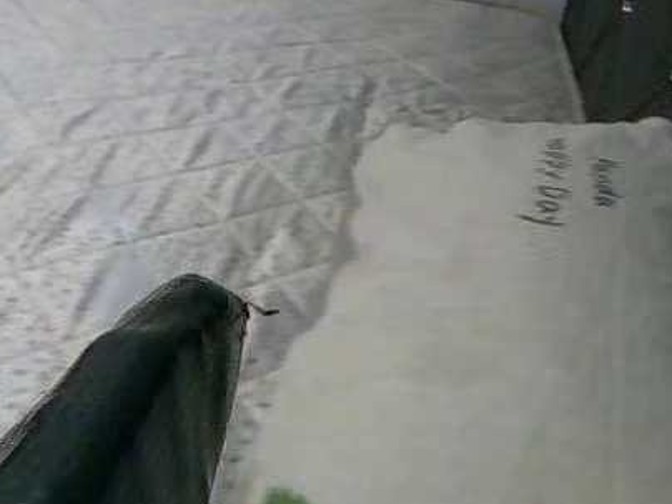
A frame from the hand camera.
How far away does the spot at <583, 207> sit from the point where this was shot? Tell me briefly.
49.3 centimetres, roughly.
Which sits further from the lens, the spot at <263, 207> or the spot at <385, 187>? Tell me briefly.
The spot at <263, 207>, I'd say.
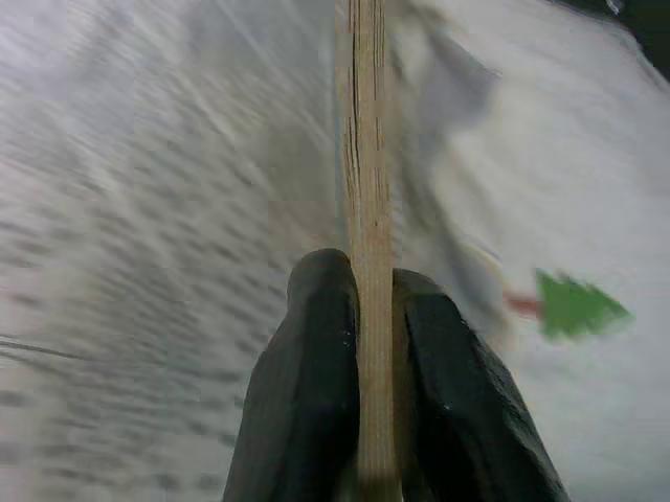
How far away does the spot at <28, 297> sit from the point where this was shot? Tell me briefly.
18.5 centimetres, roughly.
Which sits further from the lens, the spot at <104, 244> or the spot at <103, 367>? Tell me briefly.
The spot at <104, 244>, I'd say.
